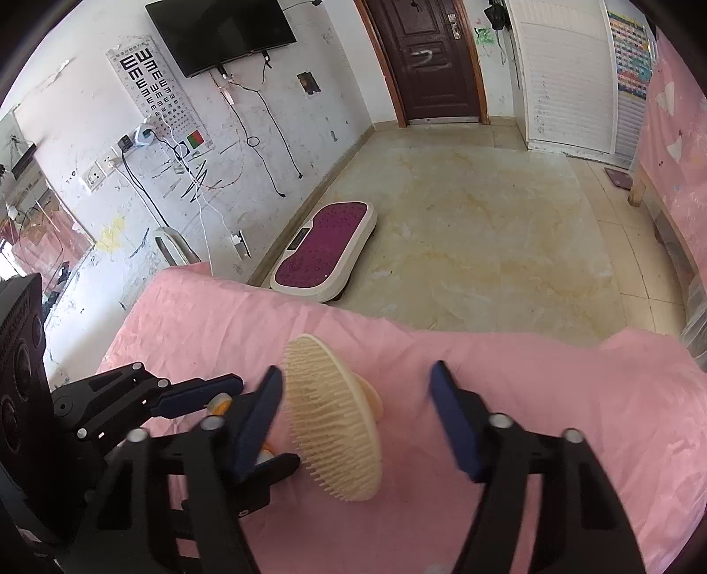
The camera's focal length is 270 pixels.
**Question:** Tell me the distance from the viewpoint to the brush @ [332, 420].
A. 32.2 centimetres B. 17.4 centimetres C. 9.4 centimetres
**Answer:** C

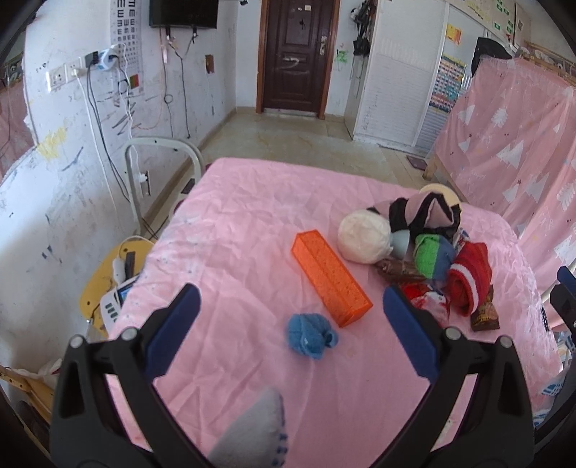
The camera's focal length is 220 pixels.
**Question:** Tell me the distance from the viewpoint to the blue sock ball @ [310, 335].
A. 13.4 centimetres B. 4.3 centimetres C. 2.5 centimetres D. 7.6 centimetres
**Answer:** A

